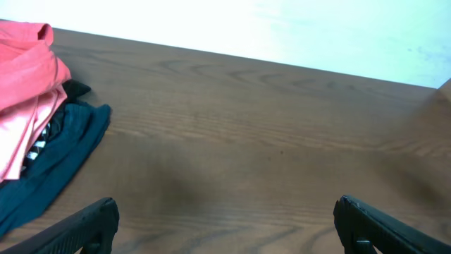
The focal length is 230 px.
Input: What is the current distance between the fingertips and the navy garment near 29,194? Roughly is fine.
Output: 0.36 meters
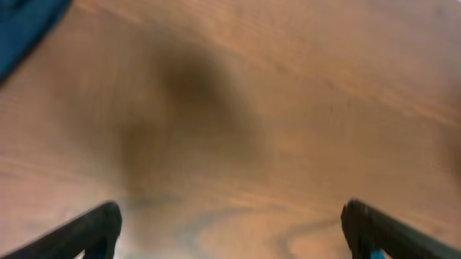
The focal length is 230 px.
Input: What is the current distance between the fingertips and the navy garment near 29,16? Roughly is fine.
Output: 0.26 meters
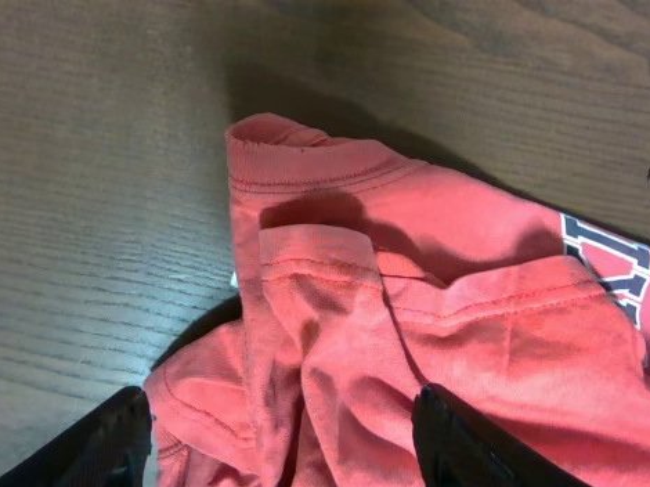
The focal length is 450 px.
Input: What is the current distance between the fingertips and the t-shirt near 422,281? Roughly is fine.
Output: 0.12 meters
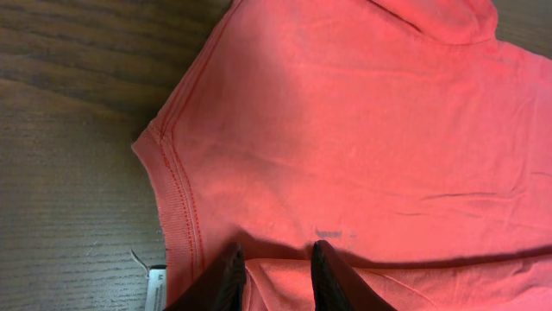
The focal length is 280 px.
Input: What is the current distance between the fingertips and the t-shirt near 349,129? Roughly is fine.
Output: 0.15 meters
